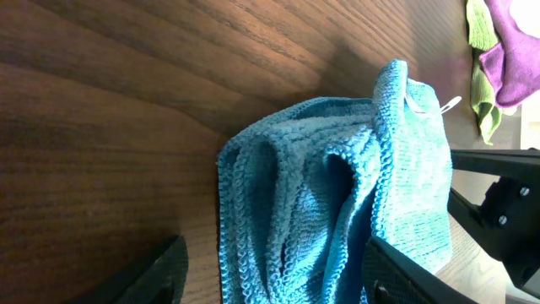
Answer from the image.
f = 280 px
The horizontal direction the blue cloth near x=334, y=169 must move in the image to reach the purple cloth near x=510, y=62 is right.
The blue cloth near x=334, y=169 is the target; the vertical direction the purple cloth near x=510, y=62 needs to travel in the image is down.
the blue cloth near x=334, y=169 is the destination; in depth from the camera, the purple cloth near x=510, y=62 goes closer
